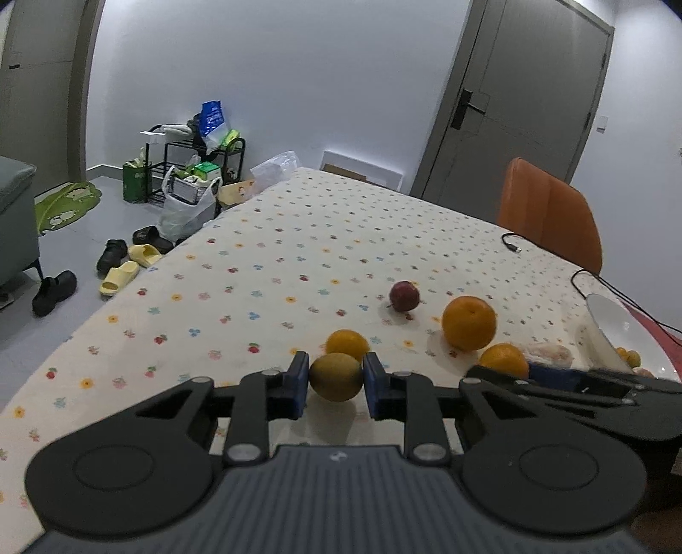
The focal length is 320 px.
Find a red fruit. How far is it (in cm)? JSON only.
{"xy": [403, 295], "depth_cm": 24.0}
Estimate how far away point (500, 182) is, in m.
1.537
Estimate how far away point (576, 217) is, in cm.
68.4
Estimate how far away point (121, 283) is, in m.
1.119
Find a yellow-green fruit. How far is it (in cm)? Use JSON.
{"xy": [335, 376], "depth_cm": 13.3}
